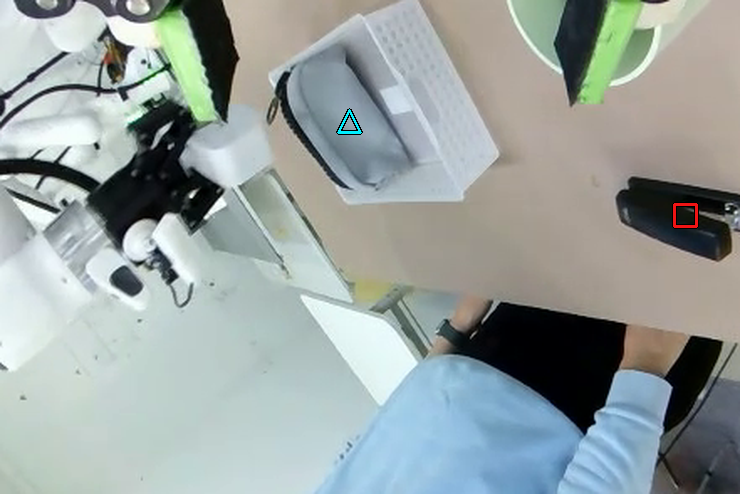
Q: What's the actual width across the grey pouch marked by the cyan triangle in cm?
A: about 10.8 centimetres
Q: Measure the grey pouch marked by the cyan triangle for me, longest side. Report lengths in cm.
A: about 18.4 centimetres
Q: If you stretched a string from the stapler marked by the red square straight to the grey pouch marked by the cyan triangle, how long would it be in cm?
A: about 44.4 centimetres
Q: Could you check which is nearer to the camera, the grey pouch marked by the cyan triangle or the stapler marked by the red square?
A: the stapler
